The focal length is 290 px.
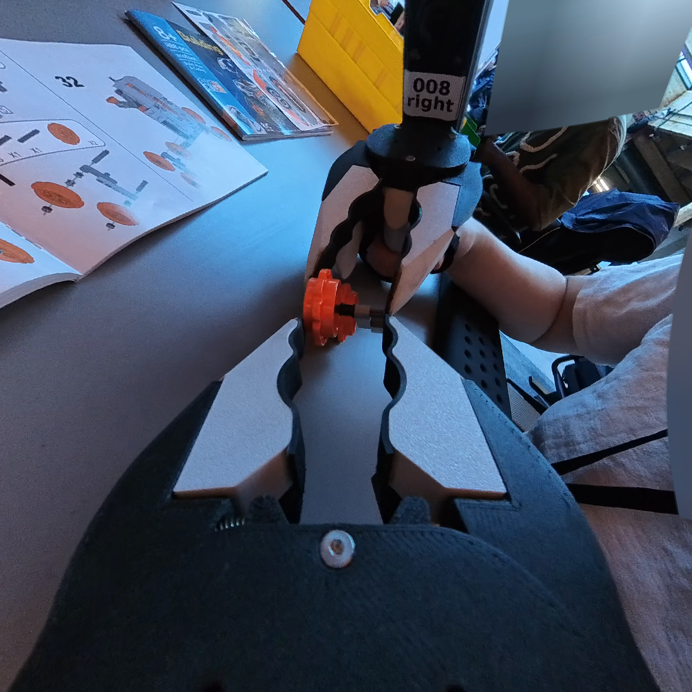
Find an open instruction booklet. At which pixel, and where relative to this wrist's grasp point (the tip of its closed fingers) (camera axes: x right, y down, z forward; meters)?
(112, 150), offset (-0.131, -0.096, 0.011)

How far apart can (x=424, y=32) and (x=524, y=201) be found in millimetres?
1002

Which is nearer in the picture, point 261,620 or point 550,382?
point 261,620

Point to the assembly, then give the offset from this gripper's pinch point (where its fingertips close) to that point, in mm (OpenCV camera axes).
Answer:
(329, 309), offset (-7, -3, -13)

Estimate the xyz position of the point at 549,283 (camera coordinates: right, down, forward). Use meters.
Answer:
(0.252, -0.078, 0.359)

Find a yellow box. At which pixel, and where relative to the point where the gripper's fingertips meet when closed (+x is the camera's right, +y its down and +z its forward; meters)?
[348, 48], offset (0.004, -0.425, 0.276)

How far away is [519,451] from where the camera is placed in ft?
0.231

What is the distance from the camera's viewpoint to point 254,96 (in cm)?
30.0

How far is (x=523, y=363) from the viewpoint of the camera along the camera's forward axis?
8.291ft

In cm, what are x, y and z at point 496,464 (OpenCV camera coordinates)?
(3.5, 2.8, 6.8)

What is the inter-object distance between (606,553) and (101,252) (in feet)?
1.145

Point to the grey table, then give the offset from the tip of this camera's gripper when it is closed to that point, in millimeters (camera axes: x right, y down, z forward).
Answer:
(187, 337), offset (-78, 10, -8)

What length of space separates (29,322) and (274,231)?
0.153 meters

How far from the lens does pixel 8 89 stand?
5.59 inches

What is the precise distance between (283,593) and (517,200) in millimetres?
1197

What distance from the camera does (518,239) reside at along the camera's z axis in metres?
1.027

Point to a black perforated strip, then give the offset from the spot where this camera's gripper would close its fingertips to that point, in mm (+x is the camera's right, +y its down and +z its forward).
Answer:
(475, 337), offset (139, 5, 157)

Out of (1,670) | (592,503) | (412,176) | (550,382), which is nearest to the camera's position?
(1,670)

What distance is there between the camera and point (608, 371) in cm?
150.6

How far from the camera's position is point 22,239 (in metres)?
0.119

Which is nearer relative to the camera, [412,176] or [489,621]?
[489,621]

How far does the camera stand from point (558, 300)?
365 mm
